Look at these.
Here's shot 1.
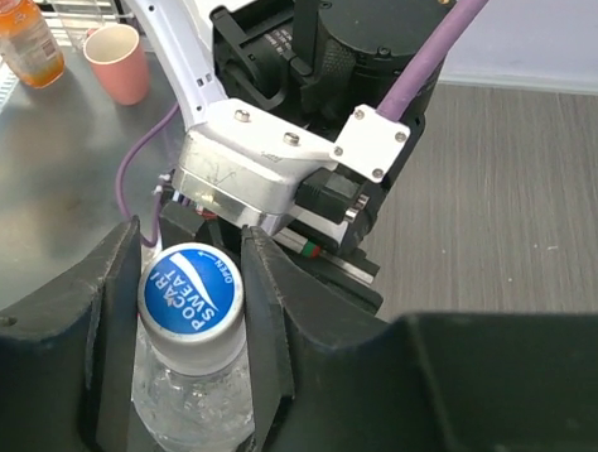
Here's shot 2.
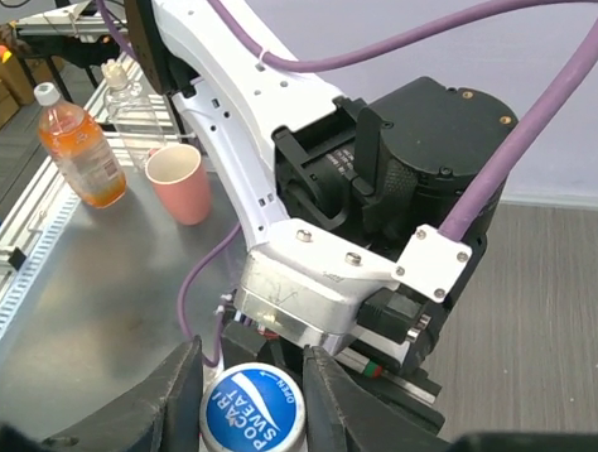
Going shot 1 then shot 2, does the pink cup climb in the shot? no
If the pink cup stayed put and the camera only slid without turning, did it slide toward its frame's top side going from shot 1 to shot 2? yes
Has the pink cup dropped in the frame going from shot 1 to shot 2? yes
